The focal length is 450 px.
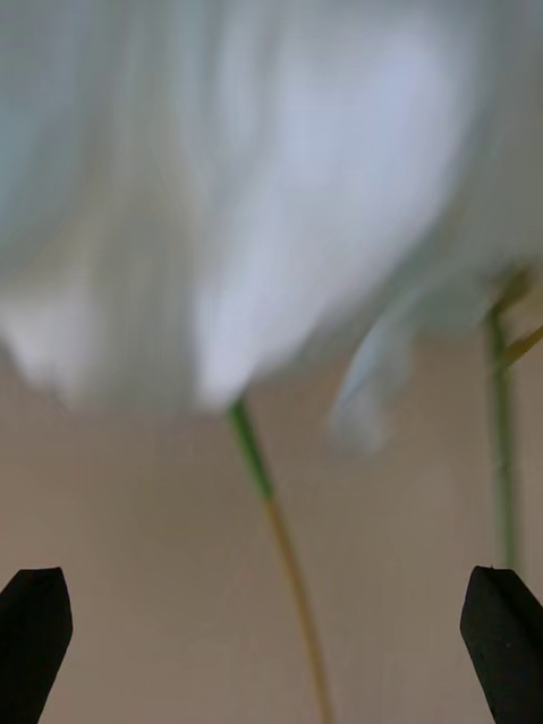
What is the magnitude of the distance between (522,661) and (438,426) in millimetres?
116

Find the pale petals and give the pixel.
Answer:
(259, 203)

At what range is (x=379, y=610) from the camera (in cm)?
19.4

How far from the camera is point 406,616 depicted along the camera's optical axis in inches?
7.77

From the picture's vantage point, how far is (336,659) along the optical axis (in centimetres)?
19.4

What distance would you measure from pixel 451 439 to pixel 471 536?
47 millimetres

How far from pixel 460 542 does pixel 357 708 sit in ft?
0.291

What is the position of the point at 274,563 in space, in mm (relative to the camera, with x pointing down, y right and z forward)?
(84, 1, 184)

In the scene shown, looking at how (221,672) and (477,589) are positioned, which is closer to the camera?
(477,589)

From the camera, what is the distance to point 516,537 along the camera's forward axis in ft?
0.654

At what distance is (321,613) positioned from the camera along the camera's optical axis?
0.190 metres

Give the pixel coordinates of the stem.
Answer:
(278, 531)

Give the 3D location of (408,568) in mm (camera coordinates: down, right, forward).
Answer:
(91, 60, 195)

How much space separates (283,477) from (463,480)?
8.0 cm

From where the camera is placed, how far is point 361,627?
0.194 metres

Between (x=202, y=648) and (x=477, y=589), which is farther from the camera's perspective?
(x=202, y=648)

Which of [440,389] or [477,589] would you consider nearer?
[477,589]

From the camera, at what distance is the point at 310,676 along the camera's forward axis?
0.633ft

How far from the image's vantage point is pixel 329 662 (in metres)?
0.194
